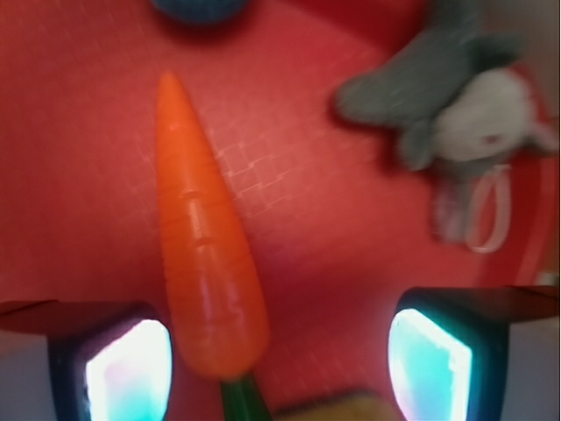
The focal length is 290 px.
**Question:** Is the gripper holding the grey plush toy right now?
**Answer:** No, the grey plush toy is lying off to the side, outside the jaws.

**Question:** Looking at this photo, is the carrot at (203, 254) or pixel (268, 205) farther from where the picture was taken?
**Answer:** pixel (268, 205)

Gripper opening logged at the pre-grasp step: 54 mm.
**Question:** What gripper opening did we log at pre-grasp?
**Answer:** The logged pre-grasp opening was 54 mm.

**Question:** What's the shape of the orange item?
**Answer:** Long, tapered cone

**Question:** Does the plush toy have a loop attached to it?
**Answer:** Yes, a pale one

